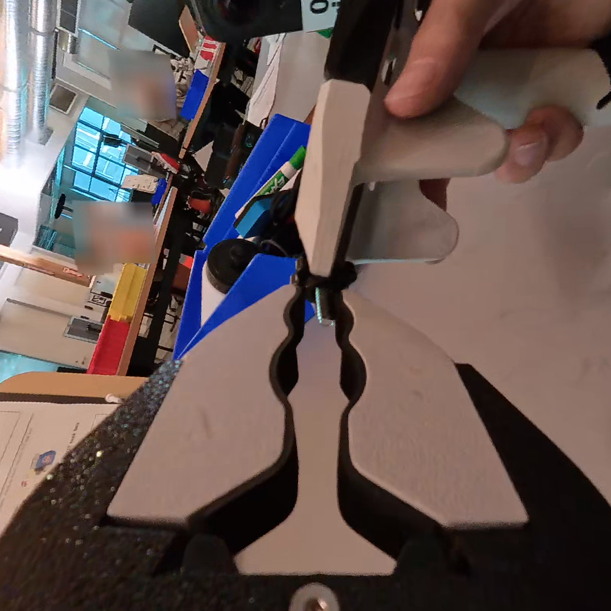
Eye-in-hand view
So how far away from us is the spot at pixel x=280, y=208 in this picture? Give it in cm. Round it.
~46cm
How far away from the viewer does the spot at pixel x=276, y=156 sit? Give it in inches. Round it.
~21in
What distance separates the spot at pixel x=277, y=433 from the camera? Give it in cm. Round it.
~8cm
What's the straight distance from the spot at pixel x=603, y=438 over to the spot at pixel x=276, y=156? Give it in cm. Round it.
~46cm
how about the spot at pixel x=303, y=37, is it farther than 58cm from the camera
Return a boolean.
true
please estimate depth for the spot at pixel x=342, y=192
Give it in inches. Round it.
~5in
